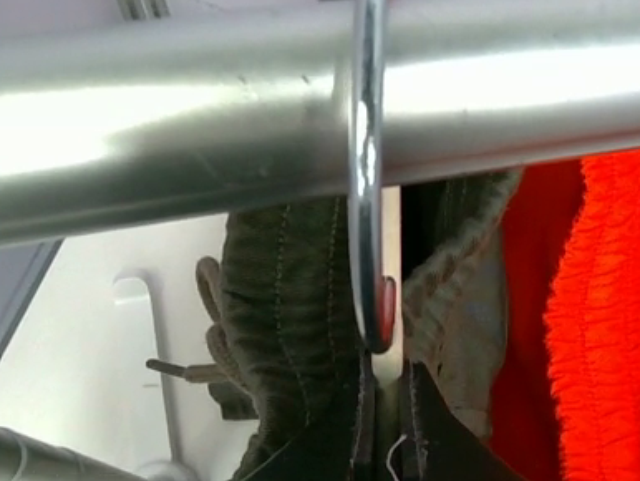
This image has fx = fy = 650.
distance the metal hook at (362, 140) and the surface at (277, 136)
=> I get 0.8 centimeters.
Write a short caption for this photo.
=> Clothes hanging from a metal rail
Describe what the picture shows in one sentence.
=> A shiny metal hook hangs over a thick silver rail, with a dark green garment with a drawstring and a bright red-orange garment below it.
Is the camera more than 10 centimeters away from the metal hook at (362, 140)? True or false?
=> false
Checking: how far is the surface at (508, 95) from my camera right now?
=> The depth is 6.8 centimeters.
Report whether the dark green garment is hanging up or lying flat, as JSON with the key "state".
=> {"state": "hanging up"}
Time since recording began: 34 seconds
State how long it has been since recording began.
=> 34 seconds
